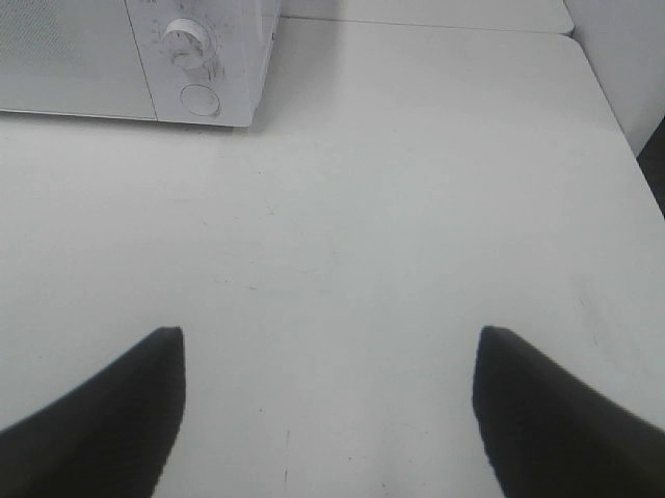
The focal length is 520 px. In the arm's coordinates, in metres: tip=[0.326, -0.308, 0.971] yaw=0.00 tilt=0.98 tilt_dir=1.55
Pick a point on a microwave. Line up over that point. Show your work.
Microwave: pixel (177, 61)
Spot straight below the gripper: below the image
Gap right in the image ≈ -0.121 m
Gap up in the image ≈ 0.330 m
Image right, in the arm's axes = (cos(yaw), sin(yaw)) = (cos(0.00), sin(0.00)) = (1.000, 0.000)
Image up, in the arm's axes = (-sin(yaw), cos(yaw)) = (0.000, 1.000)
Move = gap right × image right + gap up × image up = -0.121 × (1.000, 0.000) + 0.330 × (0.000, 1.000) = (-0.121, 0.330) m
Goal = tip + move = (0.326, -0.308) + (-0.121, 0.330) = (0.205, 0.022) m
Length of the move = √((-0.121)² + 0.330²) = 0.351 m
Lined up before the move (within 0.02 m)? 0.351 ≥ 0.02, so no
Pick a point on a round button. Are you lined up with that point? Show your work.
Round button: pixel (200, 99)
Spot straight below the gripper: below the image
Gap right in the image ≈ -0.111 m
Gap up in the image ≈ 0.342 m
Image right, in the arm's axes = (cos(yaw), sin(yaw)) = (cos(0.00), sin(0.00)) = (1.000, 0.000)
Image up, in the arm's axes = (-sin(yaw), cos(yaw)) = (0.000, 1.000)
Move = gap right × image right + gap up × image up = -0.111 × (1.000, 0.000) + 0.342 × (0.000, 1.000) = (-0.111, 0.342) m
Goal = tip + move = (0.326, -0.308) + (-0.111, 0.342) = (0.215, 0.034) m
Length of the move = √((-0.111)² + 0.342²) = 0.360 m
Lined up (within 0.02 m)? 0.360 ≥ 0.02, so no
